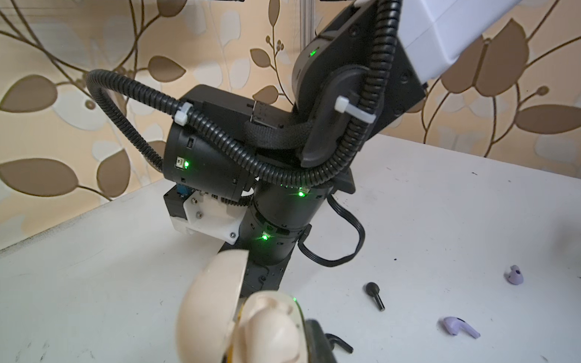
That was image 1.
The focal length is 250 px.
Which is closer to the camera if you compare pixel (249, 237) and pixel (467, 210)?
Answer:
Pixel (249, 237)
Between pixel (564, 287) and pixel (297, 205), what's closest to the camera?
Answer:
Pixel (297, 205)
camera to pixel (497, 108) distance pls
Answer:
61.1cm
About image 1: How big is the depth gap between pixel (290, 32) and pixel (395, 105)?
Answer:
64.9cm
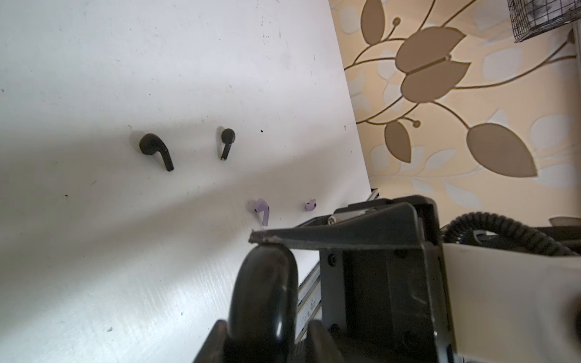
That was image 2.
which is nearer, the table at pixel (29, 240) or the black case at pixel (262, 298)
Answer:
The black case
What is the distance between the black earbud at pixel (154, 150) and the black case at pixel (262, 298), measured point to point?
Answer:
16.3cm
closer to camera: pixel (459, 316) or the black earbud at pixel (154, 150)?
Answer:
Pixel (459, 316)
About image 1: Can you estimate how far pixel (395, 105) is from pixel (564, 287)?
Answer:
35.3cm
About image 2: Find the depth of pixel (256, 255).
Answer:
8.9cm
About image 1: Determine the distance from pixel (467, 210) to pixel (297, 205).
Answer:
39.0cm
